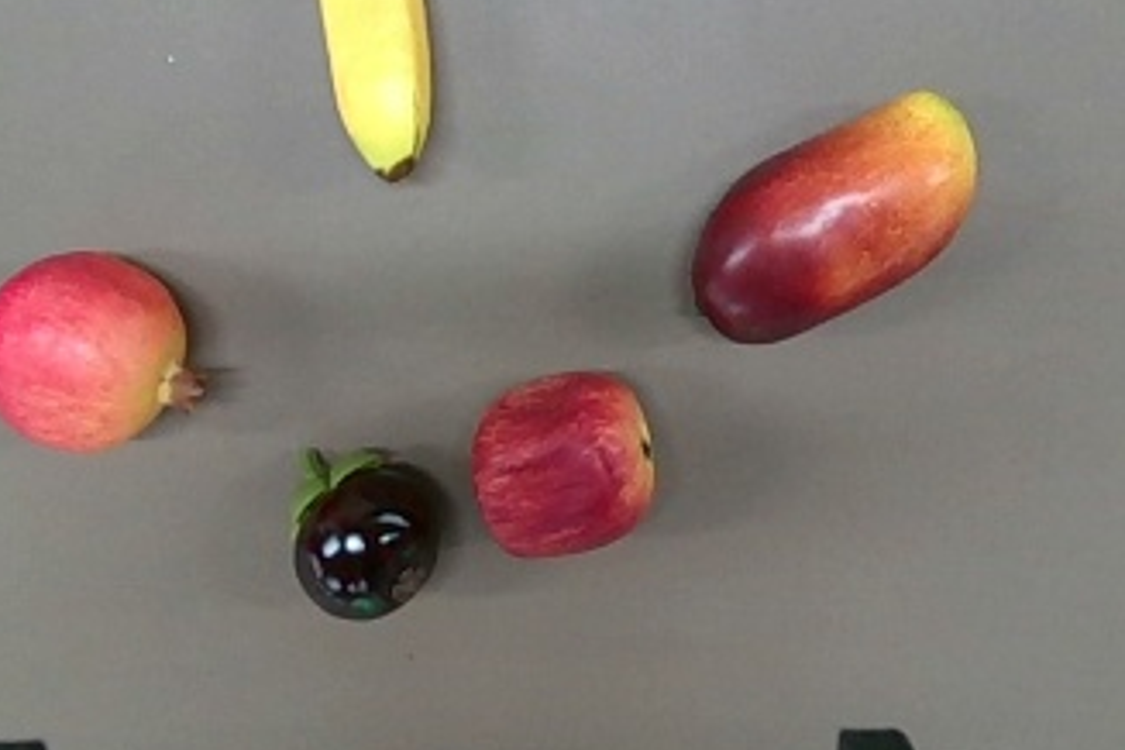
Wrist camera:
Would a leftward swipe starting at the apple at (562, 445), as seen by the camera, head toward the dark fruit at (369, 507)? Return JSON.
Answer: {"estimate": "yes"}
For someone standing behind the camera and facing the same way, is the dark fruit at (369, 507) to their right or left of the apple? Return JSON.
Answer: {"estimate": "left"}
